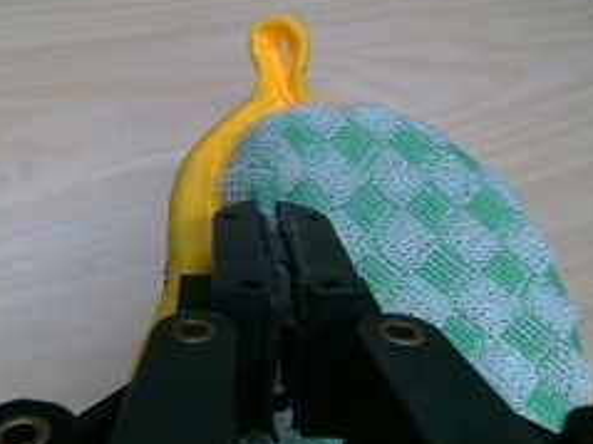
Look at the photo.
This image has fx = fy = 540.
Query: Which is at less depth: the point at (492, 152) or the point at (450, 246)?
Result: the point at (450, 246)
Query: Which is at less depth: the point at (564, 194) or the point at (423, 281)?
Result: the point at (423, 281)
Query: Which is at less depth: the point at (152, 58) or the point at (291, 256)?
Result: the point at (291, 256)
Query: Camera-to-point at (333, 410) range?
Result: about 8.3 centimeters
